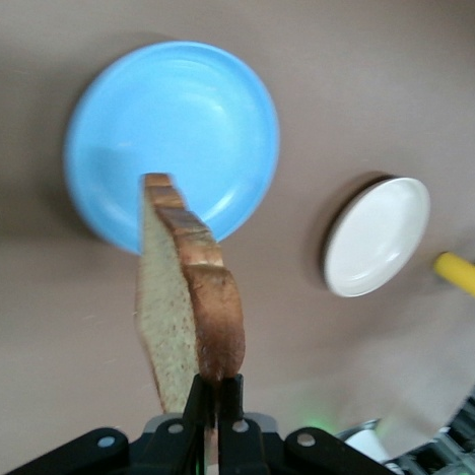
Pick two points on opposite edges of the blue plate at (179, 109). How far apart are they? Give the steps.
Actual span ≈ 20.4 cm
Edges: (65, 160), (277, 128)
Span in the image = √((277 - 65)² + (160 - 128)²) = 214 px
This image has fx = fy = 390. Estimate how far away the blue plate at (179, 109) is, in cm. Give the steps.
Depth = focal length × actual span / span in the image = 390 × 20.4 / 214 = 37.2 cm
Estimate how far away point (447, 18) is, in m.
0.467
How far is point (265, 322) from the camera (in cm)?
57.6
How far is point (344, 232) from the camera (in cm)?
55.2
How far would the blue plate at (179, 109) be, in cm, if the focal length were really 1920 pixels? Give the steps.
Depth = focal length × actual span / span in the image = 1920 × 20.4 / 214 = 183.0 cm
